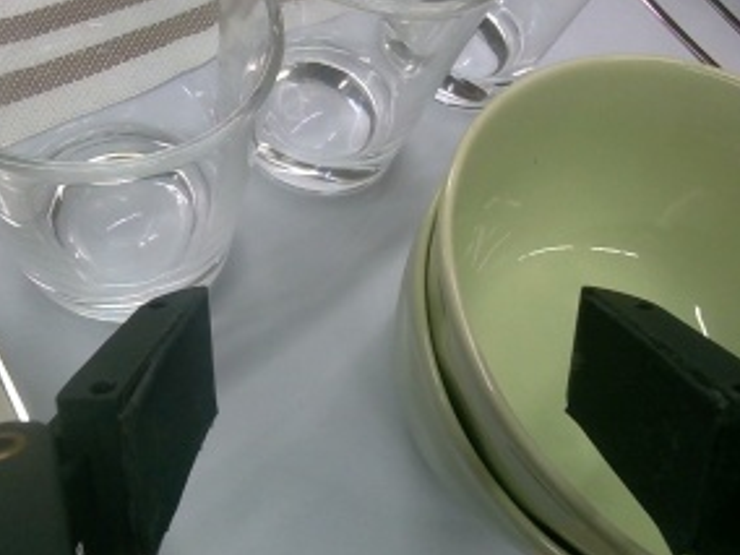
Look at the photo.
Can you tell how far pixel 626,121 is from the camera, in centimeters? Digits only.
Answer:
15.2
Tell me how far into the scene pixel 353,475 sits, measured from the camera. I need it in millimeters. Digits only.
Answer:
163
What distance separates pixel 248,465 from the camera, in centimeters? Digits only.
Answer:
15.5
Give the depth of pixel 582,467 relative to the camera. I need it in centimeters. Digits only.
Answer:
15.8
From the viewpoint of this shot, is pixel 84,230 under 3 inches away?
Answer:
no
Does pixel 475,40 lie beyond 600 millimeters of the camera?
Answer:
no
